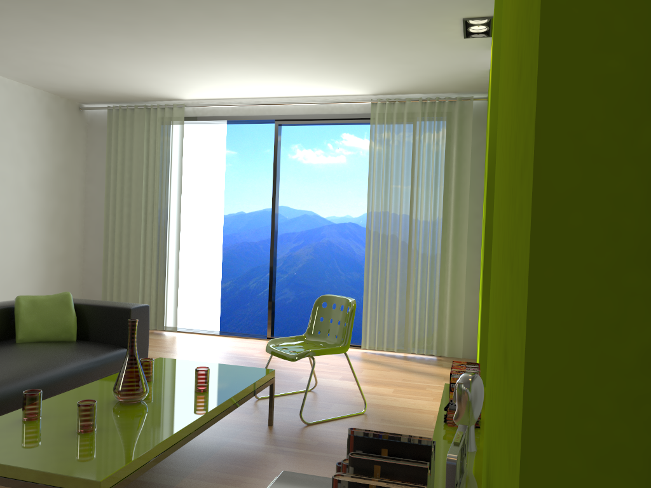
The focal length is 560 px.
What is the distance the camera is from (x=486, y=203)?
322 centimetres

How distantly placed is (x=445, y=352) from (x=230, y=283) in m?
7.39

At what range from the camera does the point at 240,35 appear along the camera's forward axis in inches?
164

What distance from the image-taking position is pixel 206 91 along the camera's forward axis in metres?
5.86

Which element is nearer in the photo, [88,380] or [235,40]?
[88,380]

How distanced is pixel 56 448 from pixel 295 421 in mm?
1704

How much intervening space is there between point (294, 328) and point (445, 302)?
7213 mm

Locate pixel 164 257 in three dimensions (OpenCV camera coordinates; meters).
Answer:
(-1.83, 0.15, 6.42)

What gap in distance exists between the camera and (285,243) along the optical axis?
12.4 m

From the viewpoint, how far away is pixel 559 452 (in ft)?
1.36

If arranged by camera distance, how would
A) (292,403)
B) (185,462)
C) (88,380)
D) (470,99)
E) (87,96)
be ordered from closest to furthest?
(185,462) → (88,380) → (292,403) → (470,99) → (87,96)

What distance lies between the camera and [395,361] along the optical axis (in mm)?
5401

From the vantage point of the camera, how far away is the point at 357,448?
109cm

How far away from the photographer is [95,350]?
148 inches

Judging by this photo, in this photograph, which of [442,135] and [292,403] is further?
[442,135]

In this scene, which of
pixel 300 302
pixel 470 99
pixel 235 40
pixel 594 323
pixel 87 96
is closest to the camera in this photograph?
pixel 594 323

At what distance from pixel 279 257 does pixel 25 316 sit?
8619mm

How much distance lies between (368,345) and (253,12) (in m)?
3.43

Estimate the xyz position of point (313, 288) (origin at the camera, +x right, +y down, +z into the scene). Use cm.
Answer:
(-27, 97, 1242)

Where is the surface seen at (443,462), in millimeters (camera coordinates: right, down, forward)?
(432, 802, 2064)

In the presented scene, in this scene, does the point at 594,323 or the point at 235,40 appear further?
the point at 235,40

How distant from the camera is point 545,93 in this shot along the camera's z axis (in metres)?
0.41

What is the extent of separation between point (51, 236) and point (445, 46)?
185 inches
